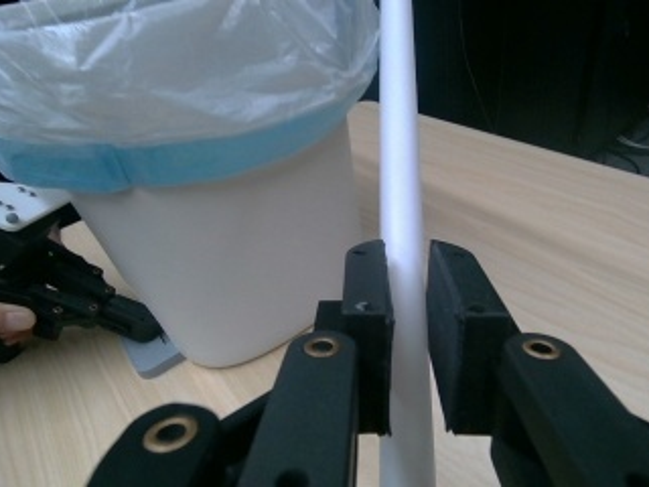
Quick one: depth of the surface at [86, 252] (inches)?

20.1 inches

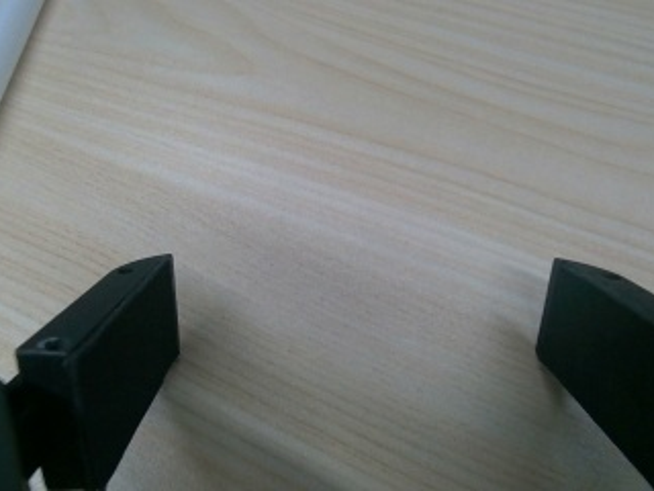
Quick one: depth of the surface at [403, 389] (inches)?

3.9 inches

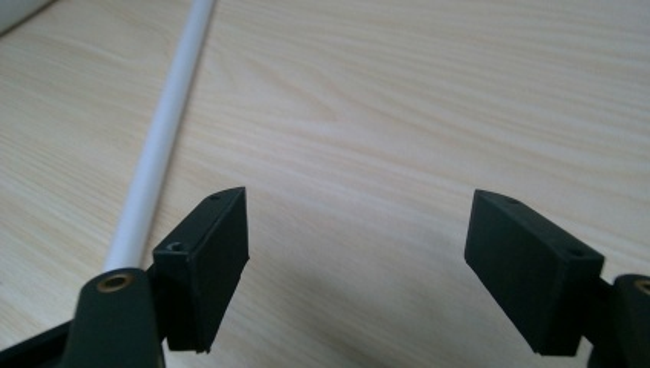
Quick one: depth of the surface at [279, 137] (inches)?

6.3 inches

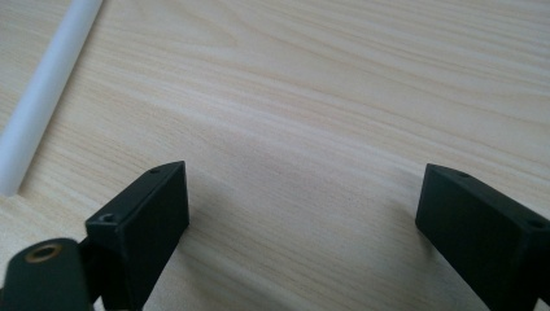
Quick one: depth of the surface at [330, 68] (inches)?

5.4 inches

